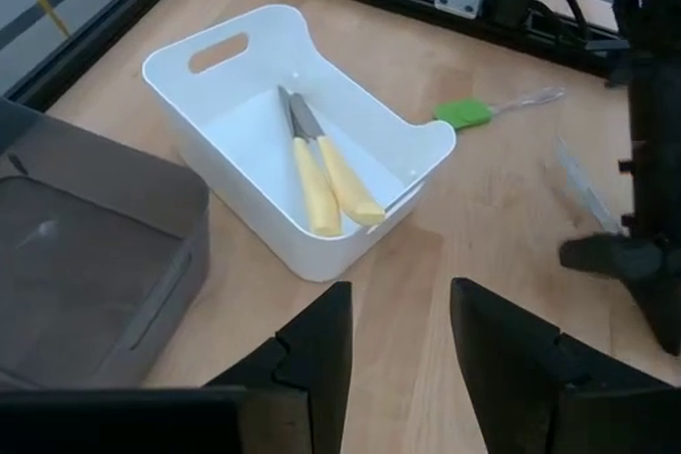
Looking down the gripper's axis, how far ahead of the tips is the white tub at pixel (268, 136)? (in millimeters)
That'd be 276 mm.
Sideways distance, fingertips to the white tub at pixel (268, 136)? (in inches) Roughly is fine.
3 in left, roughly.
